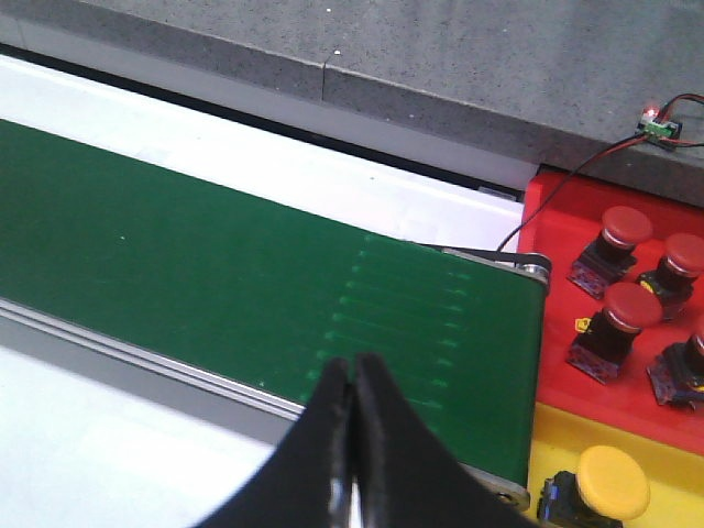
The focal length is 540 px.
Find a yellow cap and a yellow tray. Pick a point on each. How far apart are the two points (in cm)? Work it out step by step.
Yellow cap: pixel (612, 483), depth ~ 28.4 cm
Yellow tray: pixel (563, 435), depth ~ 37.0 cm
Gap across the image ~ 0.9 cm
Depth gap = 37.0 - 28.4 = 8.6 cm
Total distance = sqrt(gap across the image**2 + depth gap**2) = sqrt(0.9**2 + 8.6**2) = 8.6 cm
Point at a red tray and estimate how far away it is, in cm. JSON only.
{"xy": [624, 404], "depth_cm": 40.1}
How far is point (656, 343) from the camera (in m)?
0.439
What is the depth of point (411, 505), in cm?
6.4
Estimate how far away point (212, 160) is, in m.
0.549
